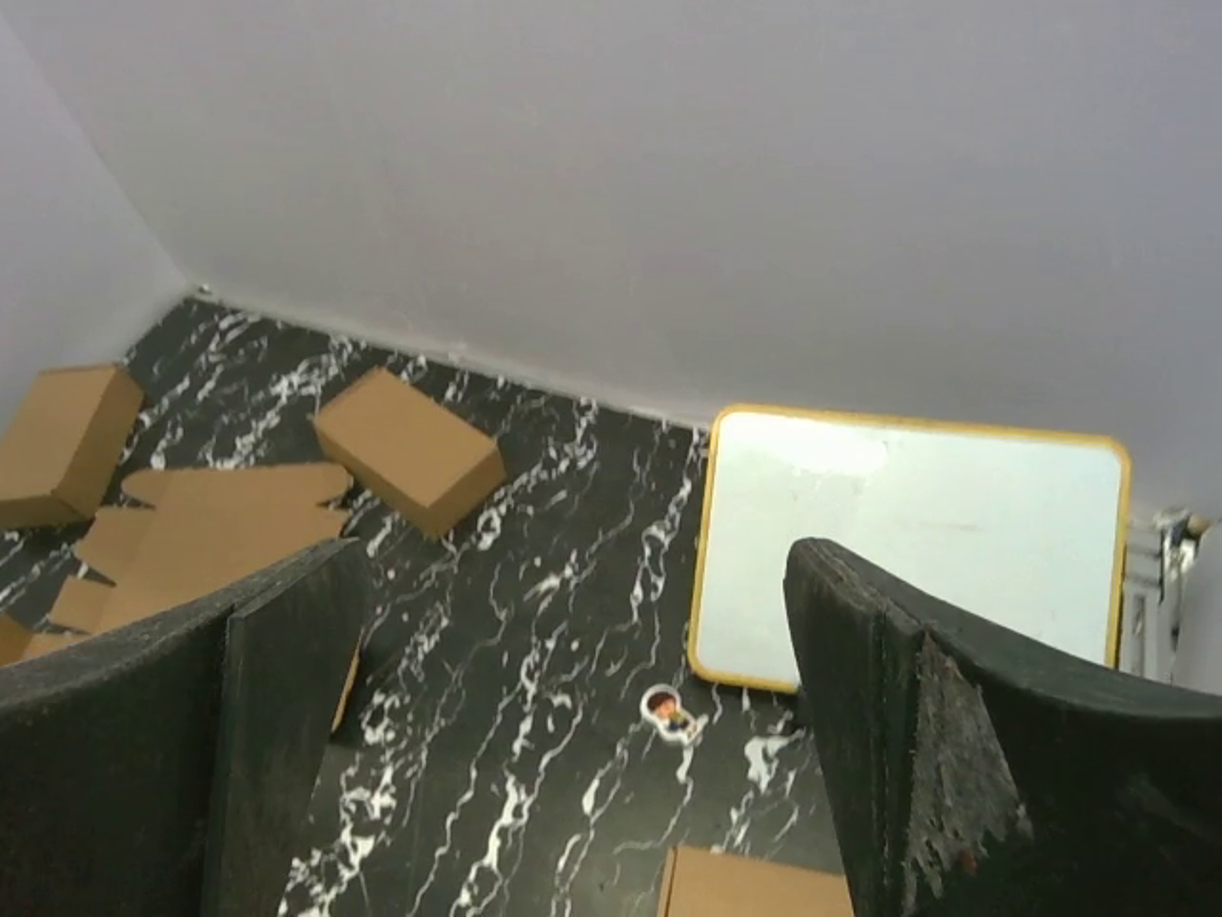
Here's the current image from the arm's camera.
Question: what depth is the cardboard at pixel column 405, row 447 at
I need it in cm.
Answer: 71.5 centimetres

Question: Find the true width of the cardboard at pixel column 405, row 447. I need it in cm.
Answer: 10.5 centimetres

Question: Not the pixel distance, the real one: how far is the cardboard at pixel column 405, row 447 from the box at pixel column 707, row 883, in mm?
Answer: 450 millimetres

